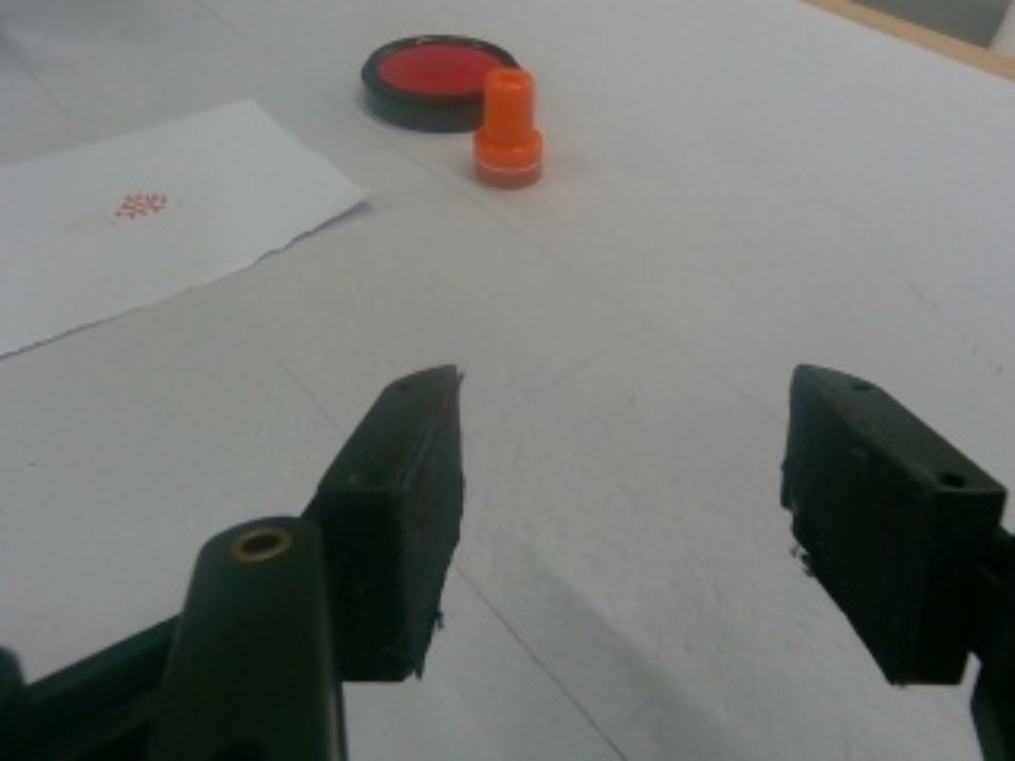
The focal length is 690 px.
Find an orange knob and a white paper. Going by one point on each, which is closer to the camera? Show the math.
Orange knob: at (512, 144), depth ≈ 24.9 cm
White paper: at (49, 245), depth ≈ 21.9 cm
Depths: 21.9 < 24.9
Answer: white paper
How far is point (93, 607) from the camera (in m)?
0.142
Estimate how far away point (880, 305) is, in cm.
22.6
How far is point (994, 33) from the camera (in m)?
1.423
